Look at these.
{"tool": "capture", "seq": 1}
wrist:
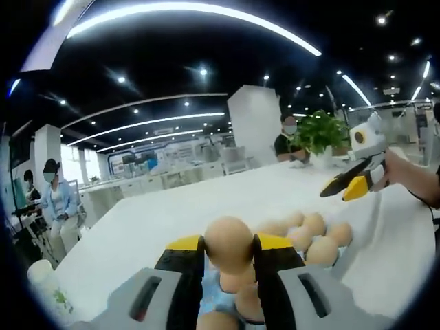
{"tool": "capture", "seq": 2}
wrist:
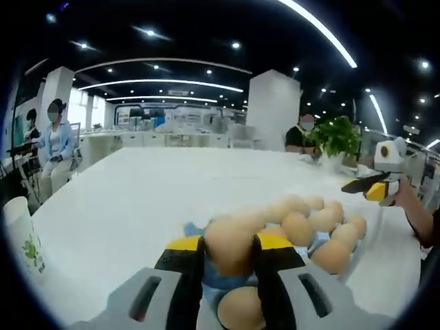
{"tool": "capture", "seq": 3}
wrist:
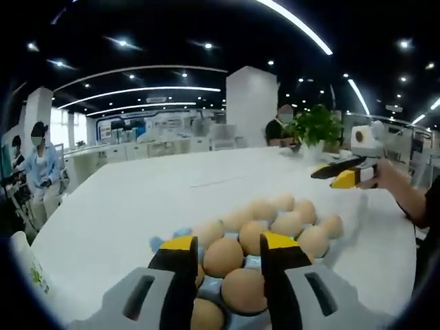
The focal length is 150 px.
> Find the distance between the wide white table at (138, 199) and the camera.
~13.0 in
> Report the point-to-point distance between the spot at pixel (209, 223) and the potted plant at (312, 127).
~29.9 in
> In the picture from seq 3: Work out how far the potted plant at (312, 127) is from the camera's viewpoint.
~26.3 in
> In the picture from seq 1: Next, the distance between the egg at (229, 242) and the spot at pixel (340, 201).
~12.1 in
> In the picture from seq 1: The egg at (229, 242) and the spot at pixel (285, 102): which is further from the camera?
The spot at pixel (285, 102)
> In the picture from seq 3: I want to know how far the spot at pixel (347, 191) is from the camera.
~10.9 in
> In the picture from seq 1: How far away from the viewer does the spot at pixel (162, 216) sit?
~18.4 in
